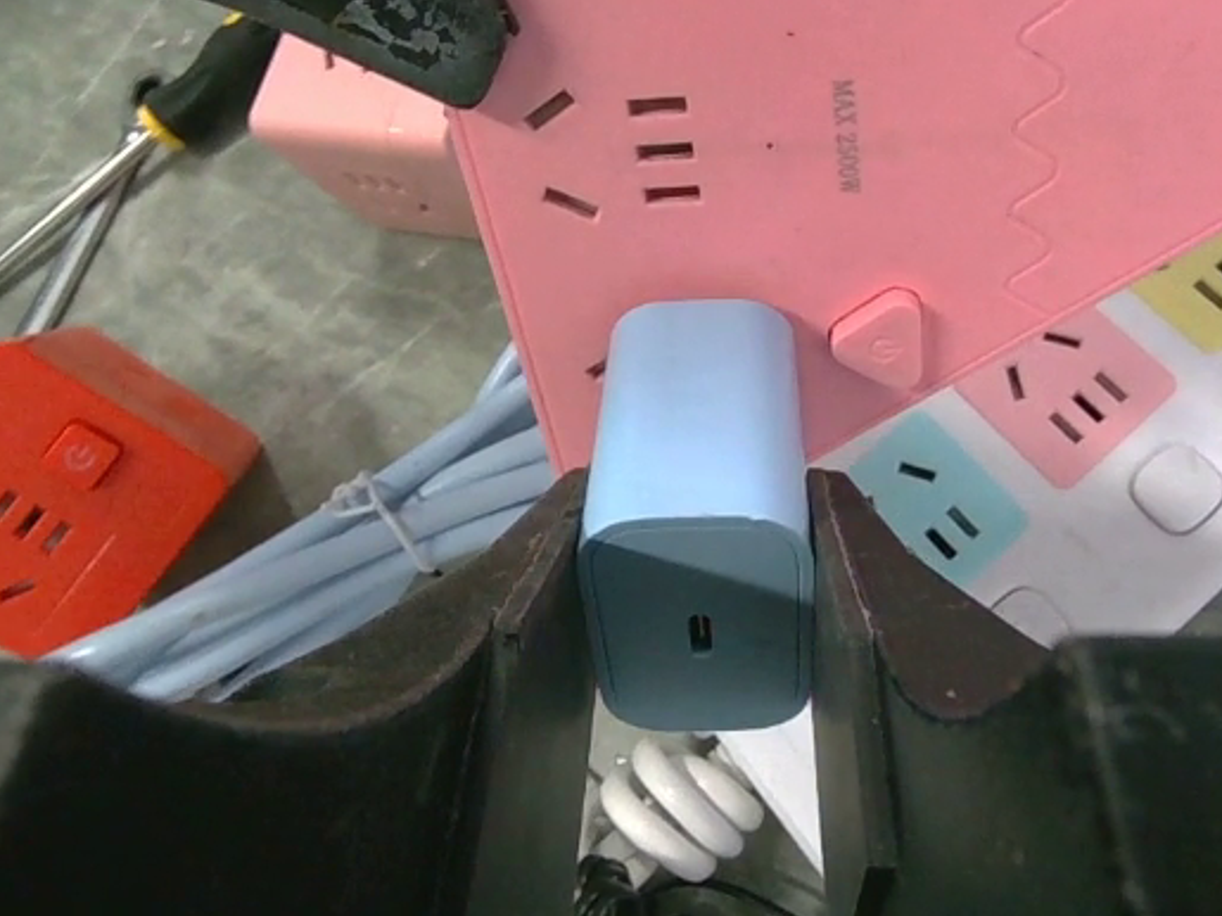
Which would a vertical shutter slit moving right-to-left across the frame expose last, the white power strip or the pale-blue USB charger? the pale-blue USB charger
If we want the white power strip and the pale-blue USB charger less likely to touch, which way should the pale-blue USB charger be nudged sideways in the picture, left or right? left
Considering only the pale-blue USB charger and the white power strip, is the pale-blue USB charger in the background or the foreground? the foreground
